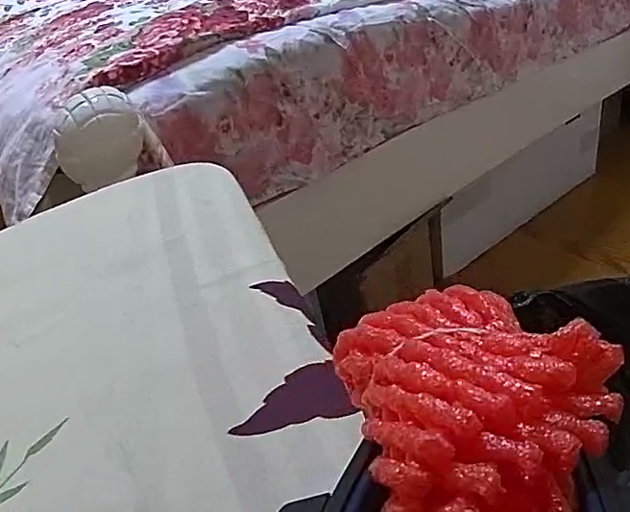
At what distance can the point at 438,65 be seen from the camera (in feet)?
2.85

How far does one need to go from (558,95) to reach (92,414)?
1.19 m

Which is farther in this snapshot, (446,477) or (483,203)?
(483,203)

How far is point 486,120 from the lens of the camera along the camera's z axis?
1.01 metres

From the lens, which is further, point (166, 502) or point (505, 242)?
point (505, 242)

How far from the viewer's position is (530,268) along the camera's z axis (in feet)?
3.95

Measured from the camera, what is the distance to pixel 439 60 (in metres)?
0.87

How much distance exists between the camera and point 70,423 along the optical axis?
0.684 ft

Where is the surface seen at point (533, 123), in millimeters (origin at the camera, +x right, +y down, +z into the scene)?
(438, -280, 1134)

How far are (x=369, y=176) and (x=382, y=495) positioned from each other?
793mm

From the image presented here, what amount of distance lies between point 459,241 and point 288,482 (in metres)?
1.06

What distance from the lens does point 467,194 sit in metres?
1.14

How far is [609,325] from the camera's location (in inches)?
12.31

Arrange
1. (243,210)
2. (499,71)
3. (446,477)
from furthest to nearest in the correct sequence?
1. (499,71)
2. (243,210)
3. (446,477)

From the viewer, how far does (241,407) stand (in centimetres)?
20.4

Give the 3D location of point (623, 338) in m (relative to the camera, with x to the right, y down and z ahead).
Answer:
(0.181, 0.048, 0.311)

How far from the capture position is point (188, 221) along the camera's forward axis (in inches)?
12.44

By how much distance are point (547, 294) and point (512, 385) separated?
0.23 meters

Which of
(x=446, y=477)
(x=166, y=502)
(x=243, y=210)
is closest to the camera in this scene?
(x=446, y=477)

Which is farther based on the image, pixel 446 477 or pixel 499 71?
pixel 499 71

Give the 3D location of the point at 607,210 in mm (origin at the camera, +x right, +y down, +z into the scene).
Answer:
(720, -123, 1337)

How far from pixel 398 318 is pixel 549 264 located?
1.19 m

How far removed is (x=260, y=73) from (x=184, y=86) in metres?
0.10
